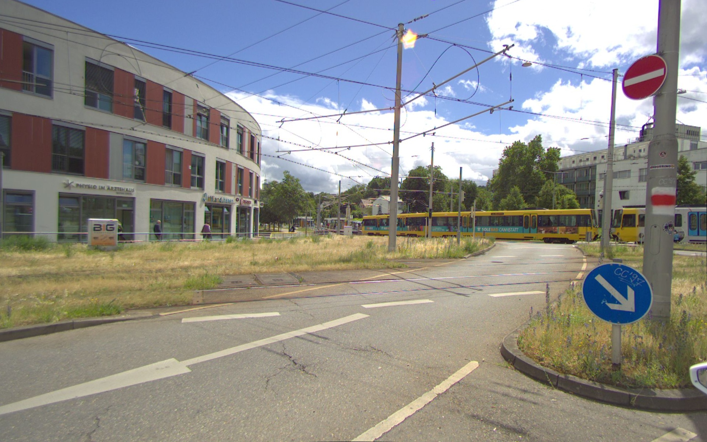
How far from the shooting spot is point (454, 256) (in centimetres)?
1552

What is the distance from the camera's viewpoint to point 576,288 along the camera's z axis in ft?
13.0

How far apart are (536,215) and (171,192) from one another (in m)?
35.3

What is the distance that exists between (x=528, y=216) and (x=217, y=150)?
34.0 m

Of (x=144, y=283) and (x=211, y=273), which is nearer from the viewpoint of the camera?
(x=144, y=283)

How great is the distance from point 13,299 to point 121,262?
19.3ft

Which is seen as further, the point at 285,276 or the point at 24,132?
the point at 24,132

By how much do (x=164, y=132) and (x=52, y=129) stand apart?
22.4ft

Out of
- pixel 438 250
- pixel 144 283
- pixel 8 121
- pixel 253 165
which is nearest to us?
pixel 144 283

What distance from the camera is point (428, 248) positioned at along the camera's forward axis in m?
16.6

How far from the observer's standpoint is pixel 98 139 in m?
22.4

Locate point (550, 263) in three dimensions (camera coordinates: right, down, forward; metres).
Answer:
(7.22, 1.44, 13.50)

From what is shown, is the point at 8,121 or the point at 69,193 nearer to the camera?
the point at 8,121

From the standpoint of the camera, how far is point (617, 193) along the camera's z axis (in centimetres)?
6676

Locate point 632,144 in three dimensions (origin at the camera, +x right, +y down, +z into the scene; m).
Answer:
(54.45, -14.98, 71.57)

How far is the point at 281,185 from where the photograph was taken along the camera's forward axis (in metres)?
46.0

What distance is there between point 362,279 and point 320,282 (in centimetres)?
114

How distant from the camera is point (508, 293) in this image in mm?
7743

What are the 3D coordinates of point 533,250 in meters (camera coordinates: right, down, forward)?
(9.43, 1.39, 19.30)

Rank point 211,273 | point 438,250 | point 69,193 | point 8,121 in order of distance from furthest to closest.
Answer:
point 69,193, point 8,121, point 438,250, point 211,273

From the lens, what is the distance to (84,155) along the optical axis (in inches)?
860

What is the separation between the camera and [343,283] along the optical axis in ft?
28.2

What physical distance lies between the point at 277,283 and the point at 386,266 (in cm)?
435
